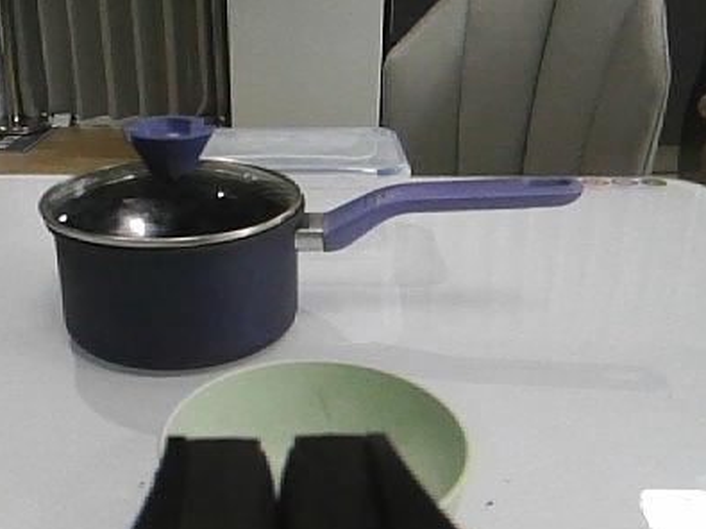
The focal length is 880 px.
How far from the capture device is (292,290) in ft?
1.97

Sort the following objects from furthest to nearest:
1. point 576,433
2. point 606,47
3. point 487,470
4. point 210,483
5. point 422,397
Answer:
point 606,47 > point 576,433 > point 487,470 > point 422,397 > point 210,483

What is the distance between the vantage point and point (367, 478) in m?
0.11

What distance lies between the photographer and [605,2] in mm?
1591

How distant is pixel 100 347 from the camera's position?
0.55 meters

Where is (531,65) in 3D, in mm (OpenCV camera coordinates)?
(325, -366, 1667)

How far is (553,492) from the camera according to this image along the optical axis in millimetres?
453

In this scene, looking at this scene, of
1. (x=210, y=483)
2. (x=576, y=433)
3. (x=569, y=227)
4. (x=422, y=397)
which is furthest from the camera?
(x=569, y=227)

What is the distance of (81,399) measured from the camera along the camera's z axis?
0.51 m

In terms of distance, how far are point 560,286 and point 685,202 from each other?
259 mm

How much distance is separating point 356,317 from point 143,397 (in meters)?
0.17

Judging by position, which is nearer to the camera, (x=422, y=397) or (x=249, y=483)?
(x=249, y=483)

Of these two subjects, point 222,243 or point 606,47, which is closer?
point 222,243

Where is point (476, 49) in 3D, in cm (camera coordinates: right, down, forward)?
(22.7, -40.1, 167.6)

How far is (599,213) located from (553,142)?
84.9cm

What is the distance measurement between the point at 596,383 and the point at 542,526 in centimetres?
14.9

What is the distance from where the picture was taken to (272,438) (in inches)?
17.36

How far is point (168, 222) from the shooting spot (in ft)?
1.86

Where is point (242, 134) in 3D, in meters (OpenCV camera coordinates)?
(-0.101, -0.119, 0.798)

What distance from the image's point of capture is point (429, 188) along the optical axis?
22.86 inches

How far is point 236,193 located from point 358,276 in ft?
0.46

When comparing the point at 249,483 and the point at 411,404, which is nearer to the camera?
the point at 249,483

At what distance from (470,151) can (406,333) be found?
1.16m
